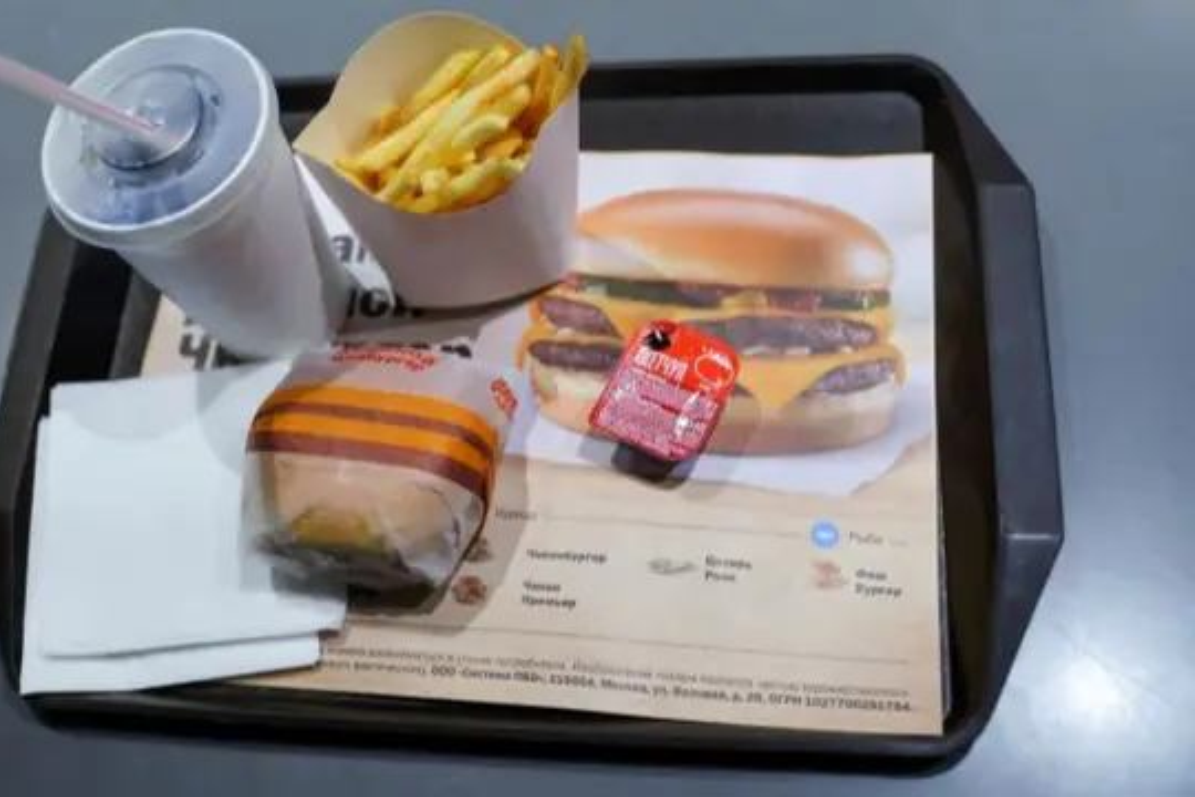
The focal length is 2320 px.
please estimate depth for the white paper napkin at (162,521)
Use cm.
~88.4 cm

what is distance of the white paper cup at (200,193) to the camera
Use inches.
~31.6 in

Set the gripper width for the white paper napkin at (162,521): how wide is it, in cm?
~10.3 cm

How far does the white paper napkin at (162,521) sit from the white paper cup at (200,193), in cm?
~14.6 cm

